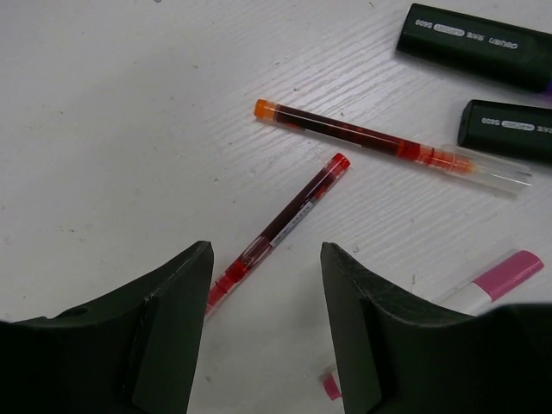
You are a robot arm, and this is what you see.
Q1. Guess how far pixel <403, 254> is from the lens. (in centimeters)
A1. 17.2 centimeters

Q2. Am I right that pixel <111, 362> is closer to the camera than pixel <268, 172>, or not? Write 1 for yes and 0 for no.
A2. 1

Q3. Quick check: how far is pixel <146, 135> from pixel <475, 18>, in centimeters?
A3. 17.7 centimeters

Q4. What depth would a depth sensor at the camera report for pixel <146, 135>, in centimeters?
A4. 18.5 centimeters

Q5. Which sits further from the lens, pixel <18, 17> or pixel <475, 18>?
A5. Pixel <18, 17>

